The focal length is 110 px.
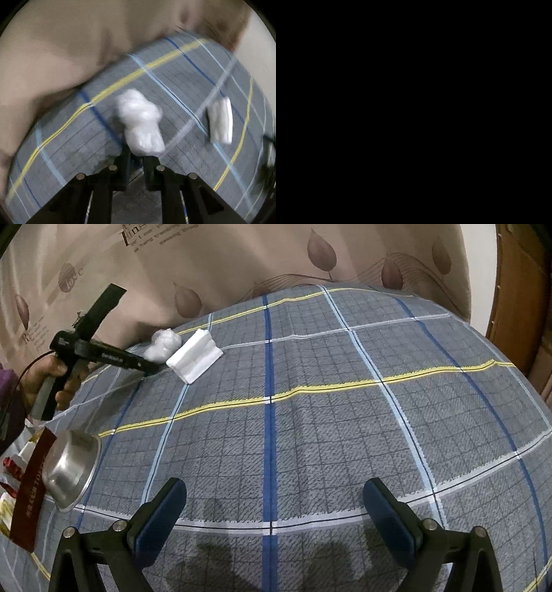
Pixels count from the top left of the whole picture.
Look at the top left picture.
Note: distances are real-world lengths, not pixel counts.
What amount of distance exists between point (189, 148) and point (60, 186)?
184 mm

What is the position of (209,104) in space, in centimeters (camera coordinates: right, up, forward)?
(12.0, 2.4, 14.3)

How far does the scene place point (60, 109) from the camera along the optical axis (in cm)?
12.5

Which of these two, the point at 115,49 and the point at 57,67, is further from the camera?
the point at 115,49

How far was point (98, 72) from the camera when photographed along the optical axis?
0.145 meters

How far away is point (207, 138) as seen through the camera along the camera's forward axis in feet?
0.415

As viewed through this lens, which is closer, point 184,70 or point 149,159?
point 149,159

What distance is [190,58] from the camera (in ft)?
0.563

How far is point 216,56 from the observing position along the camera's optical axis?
0.607 ft

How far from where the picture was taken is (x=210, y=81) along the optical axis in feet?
0.528

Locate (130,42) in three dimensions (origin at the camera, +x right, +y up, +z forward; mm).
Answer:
(-8, 115, 128)

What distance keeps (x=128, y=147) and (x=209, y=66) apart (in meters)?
0.235

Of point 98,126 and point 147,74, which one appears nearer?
point 98,126

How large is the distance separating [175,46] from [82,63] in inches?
7.33

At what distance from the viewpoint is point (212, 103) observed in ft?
0.473

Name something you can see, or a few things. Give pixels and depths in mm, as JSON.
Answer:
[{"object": "white folded soft pack", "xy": [221, 120], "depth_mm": 113}]

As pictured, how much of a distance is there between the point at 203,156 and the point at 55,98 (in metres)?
0.210

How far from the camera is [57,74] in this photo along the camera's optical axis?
0.274 feet
